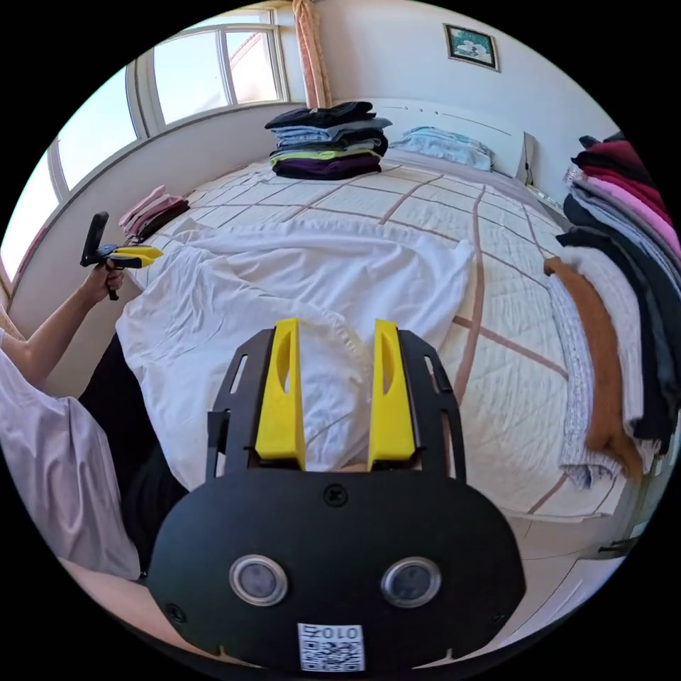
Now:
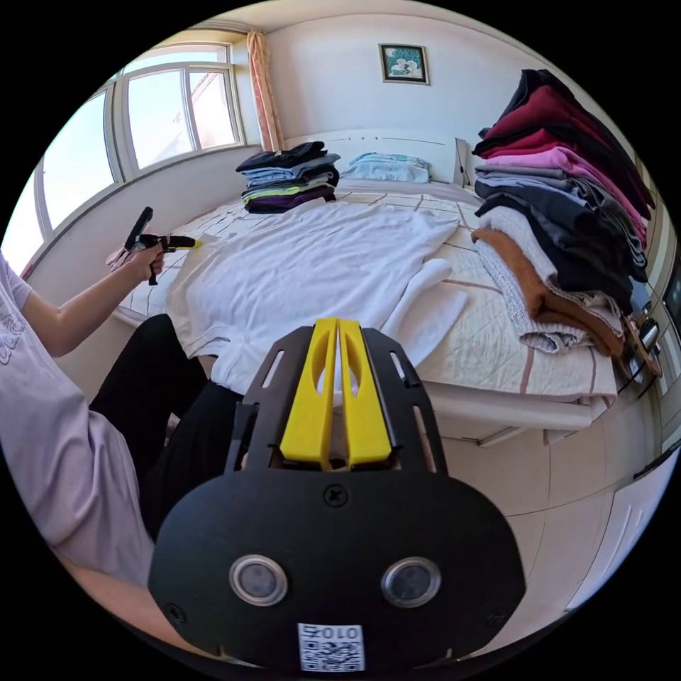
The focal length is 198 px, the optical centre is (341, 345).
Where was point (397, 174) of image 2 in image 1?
[456, 155]
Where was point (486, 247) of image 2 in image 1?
[564, 293]
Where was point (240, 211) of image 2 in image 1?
[268, 172]
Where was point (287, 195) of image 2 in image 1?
[321, 160]
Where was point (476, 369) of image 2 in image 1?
[494, 487]
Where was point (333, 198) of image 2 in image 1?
[378, 169]
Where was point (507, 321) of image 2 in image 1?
[559, 433]
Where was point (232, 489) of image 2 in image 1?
on the gripper
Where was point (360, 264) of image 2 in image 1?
[388, 289]
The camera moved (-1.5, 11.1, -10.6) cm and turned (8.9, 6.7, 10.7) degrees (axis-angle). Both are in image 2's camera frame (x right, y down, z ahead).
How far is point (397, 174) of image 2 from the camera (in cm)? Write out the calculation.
Same point in image 1: (456, 155)
Lens distortion: too large to triangulate
Depth ≈ 129.7 cm
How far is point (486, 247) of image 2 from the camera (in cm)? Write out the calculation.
Same point in image 1: (564, 293)
Lens distortion: too large to triangulate
Depth ≈ 34.6 cm
